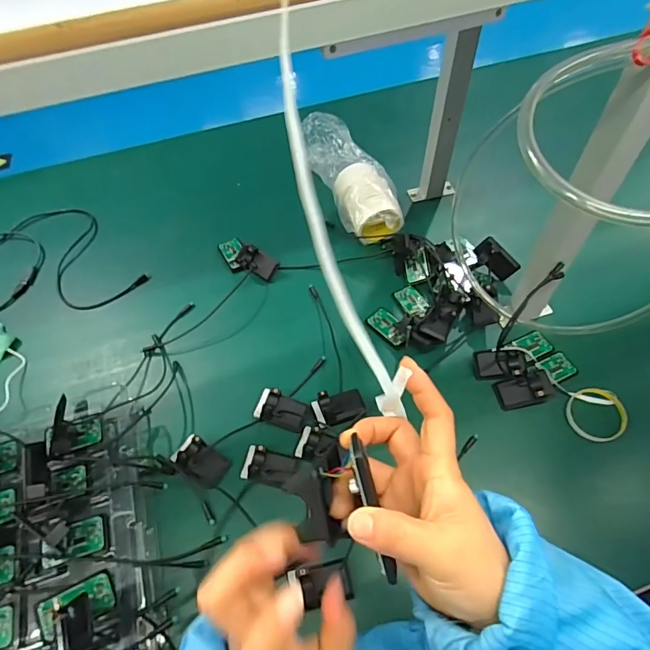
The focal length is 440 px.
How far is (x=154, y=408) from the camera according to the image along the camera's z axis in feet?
2.36

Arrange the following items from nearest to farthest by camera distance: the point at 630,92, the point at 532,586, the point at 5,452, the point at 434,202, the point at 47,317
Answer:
the point at 532,586 → the point at 630,92 → the point at 5,452 → the point at 47,317 → the point at 434,202

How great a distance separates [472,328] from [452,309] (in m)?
0.05

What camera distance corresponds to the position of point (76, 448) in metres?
0.61

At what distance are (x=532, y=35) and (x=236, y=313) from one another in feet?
2.16

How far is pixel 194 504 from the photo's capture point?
2.072ft

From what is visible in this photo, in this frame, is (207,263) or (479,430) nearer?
(479,430)

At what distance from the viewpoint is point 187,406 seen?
725mm

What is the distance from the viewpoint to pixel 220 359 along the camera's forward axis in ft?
2.53

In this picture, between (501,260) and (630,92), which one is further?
(501,260)

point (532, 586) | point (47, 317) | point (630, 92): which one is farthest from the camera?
point (47, 317)

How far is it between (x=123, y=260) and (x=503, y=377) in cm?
77.4

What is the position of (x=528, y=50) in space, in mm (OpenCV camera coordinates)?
(323, -435, 699)

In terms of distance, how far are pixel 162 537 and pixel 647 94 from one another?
779mm

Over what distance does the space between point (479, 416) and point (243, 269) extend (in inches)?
19.80

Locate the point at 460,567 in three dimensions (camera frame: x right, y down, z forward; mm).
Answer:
(72, 128, 233)

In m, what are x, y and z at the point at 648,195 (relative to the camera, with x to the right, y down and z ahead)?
(0.799, -0.320, 1.089)

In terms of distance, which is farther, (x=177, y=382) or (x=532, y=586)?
(x=177, y=382)

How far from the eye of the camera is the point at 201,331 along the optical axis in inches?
31.17

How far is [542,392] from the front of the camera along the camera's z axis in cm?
66.2

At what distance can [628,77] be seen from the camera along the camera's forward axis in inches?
17.81

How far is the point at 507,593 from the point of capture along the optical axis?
0.23 metres

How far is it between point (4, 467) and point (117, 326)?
11.49 inches
